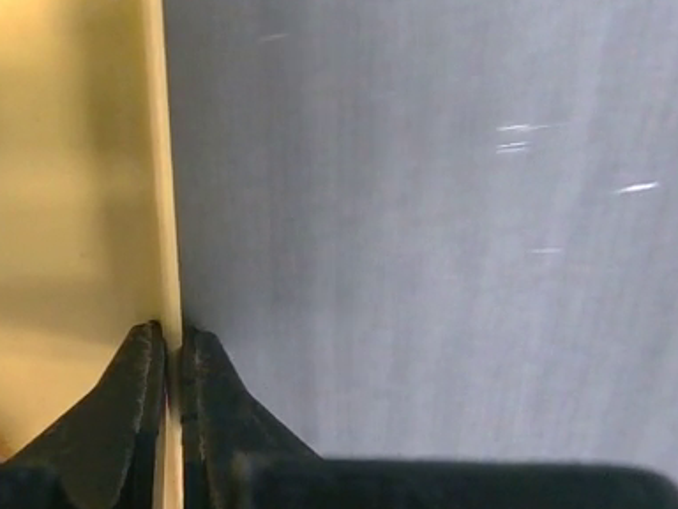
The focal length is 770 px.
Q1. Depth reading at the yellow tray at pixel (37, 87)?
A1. roughly 4.7 in

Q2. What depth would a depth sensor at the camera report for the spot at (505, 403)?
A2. roughly 6.4 in

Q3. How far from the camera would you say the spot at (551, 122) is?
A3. roughly 5.1 in

